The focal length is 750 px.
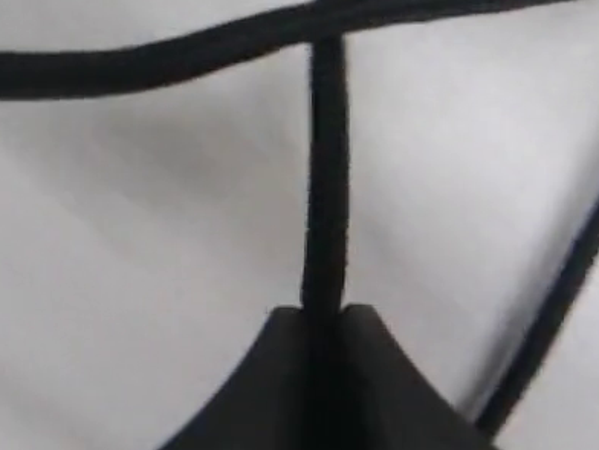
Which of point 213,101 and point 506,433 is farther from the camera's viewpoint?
point 506,433

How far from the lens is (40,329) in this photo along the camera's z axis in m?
0.188

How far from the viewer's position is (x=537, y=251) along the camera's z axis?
184 mm

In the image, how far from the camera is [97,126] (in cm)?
17.5

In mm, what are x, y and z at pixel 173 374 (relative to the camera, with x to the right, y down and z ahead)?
(-32, 37, 192)

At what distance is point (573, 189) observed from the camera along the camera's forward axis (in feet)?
0.593

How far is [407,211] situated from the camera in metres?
0.182

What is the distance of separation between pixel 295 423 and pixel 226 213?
102 mm

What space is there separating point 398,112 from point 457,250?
0.037m

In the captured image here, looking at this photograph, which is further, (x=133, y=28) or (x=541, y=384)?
(x=541, y=384)

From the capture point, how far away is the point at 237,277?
185 mm

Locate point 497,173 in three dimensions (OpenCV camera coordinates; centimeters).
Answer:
(4.7, -1.2, 18.0)

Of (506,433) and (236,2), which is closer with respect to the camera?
(236,2)

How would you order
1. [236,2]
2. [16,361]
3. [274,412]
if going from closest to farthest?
[274,412] < [236,2] < [16,361]

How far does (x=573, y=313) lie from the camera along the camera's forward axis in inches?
7.45

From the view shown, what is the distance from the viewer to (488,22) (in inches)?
6.73

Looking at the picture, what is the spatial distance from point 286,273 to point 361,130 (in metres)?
0.039

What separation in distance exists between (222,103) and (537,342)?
0.317 ft

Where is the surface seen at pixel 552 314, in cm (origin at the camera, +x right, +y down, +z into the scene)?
(6.2, 2.2, 18.7)

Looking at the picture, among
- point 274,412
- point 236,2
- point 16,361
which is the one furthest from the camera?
point 16,361

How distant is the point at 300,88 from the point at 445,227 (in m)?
0.049

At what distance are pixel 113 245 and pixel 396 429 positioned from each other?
0.385 ft

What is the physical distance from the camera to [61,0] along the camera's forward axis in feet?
0.552
